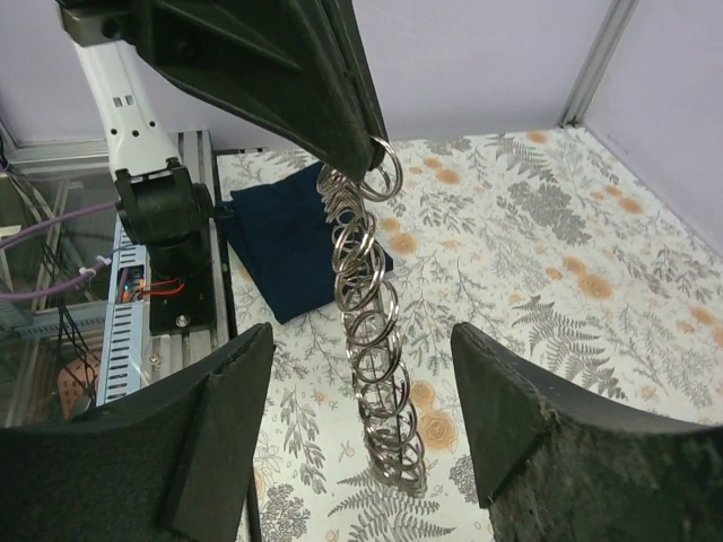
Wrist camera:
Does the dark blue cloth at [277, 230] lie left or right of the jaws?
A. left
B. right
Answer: A
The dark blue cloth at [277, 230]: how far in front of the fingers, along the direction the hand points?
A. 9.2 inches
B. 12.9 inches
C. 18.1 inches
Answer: B
